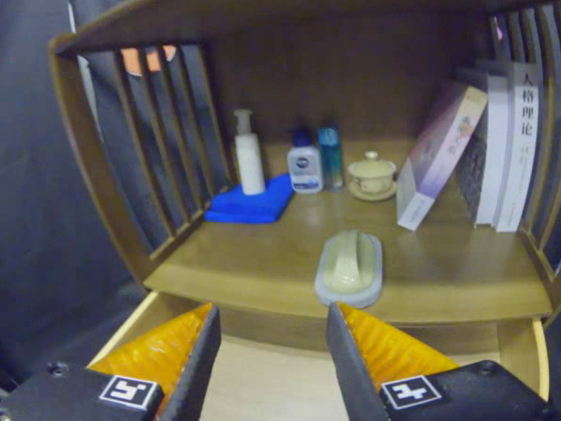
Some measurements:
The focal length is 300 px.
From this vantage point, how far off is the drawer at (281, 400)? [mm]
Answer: The camera is 292 mm from the drawer at (281, 400).
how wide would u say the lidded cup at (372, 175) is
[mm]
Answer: My estimate is 83 mm.
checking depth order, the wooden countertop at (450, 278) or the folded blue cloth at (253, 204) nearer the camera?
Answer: Should be the wooden countertop.
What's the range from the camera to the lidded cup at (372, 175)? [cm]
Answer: I'd estimate 49 cm.
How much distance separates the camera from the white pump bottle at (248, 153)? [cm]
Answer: Approximately 57 cm.
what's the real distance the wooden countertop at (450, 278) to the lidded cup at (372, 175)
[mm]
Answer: ~240 mm
